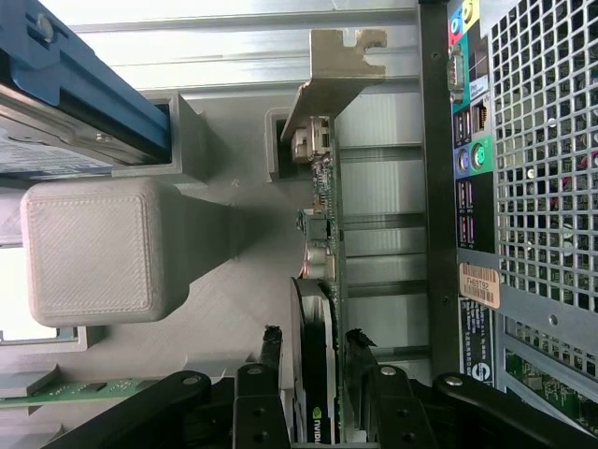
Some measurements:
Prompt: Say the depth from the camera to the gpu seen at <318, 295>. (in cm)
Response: 13.9 cm, roughly.

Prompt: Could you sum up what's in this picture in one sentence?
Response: A black gripper holds an NVIDIA graphics card upright above a grey surface, next to a computer case with colourful ports.

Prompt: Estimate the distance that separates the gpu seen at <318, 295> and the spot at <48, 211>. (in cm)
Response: ~9.3 cm

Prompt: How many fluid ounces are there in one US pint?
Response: 16 fluid ounces

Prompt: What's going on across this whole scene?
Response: Seen from above, a black gripper at the bottom edge grasps a graphics card with a metal bracket at its far end. On the left are a blue and metallic object, a light grey rounded block and a green circuit board, set around a grey surface. On the right is a computer case with a metal mesh and a row of coloured ports.

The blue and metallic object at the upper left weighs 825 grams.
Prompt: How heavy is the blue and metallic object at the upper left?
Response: 825 grams

